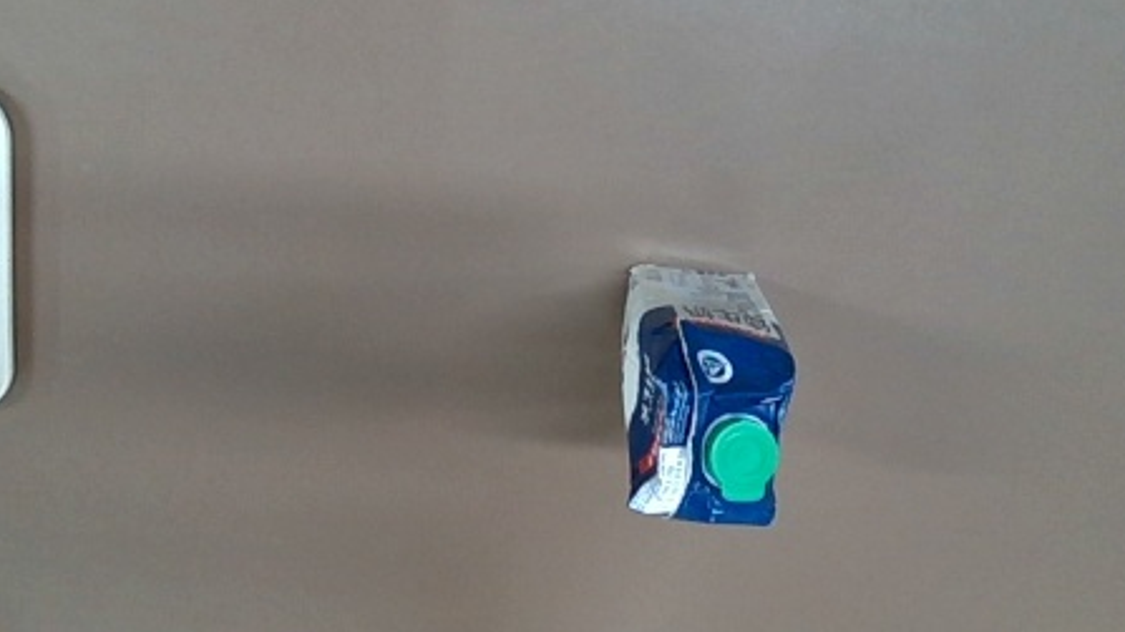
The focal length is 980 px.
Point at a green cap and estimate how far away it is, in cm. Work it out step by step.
Pixel: (738, 444)
Edges: (741, 416), (741, 502)
Size in pixels = 502 − 416 = 86 px
Physical size ≈ 3.7 cm
Depth = focal length × physical size ÷ size in pixels = 980 × 3.7 ÷ 86 = 42.2 cm
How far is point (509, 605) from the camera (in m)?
0.669
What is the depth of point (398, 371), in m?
0.633
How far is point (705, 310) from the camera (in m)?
0.492
